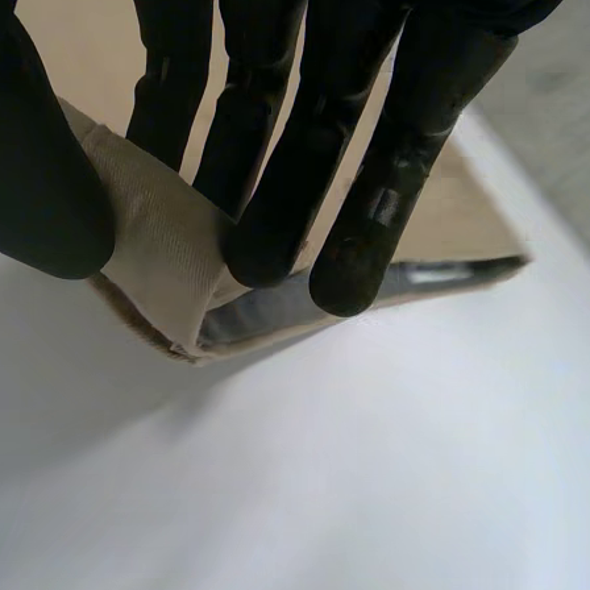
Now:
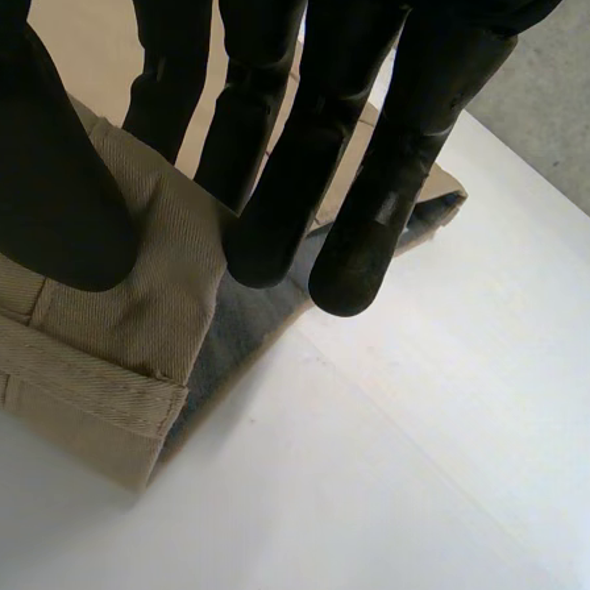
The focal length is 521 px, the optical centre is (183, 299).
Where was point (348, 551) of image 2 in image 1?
out of view
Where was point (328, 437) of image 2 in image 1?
[263, 578]
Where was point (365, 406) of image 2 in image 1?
[316, 542]
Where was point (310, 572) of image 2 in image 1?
out of view
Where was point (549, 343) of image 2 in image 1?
[551, 475]
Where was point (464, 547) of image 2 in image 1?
out of view
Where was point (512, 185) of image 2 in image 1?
[558, 274]
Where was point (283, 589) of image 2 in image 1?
out of view
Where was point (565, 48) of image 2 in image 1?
out of view
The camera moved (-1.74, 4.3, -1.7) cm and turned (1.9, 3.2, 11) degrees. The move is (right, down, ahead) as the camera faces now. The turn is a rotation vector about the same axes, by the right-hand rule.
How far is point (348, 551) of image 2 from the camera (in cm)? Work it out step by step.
In image 1: out of view, so can't triangulate
Depth ~ 16.3 cm
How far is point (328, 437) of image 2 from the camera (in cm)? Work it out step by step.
In image 1: (263, 578)
Lens distortion: small
With the camera's turn undone = (263, 578) rotated by (-1.9, -3.2, -11) degrees = (288, 580)
Shift in y = 580 - 437 = 143 px
Pixels from centre = 580 - 299 = 281 px
Depth = (focal length * move down - pixels from centre * move ahead) / shift = (521 * 4.3 - 281 * (-1.7)) / 143 = (2240.3 - (-477.7)) / 143 = 2718 / 143 = 19.0 cm
